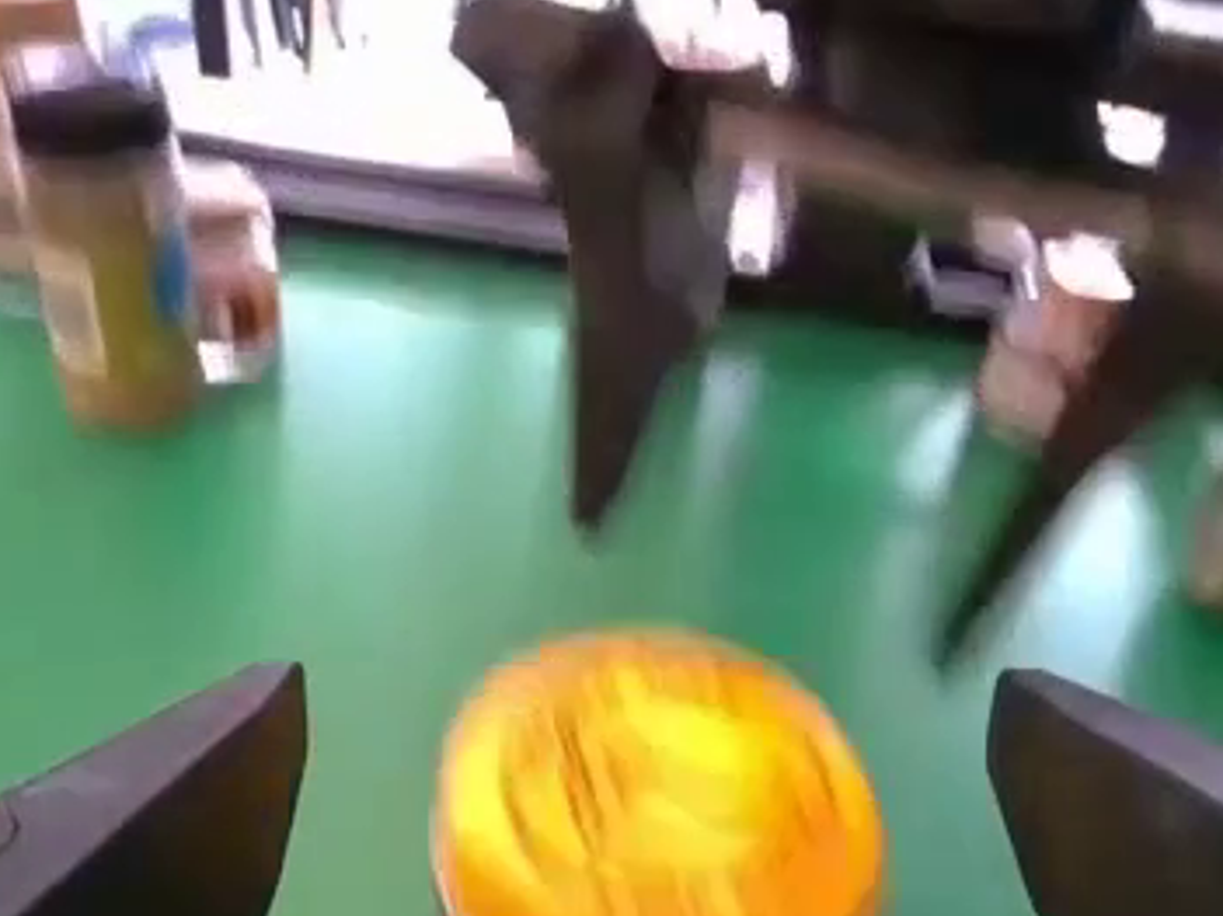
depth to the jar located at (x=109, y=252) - 32.0 cm.
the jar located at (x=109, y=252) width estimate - 4.3 cm.
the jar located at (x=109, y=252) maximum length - 10.2 cm.
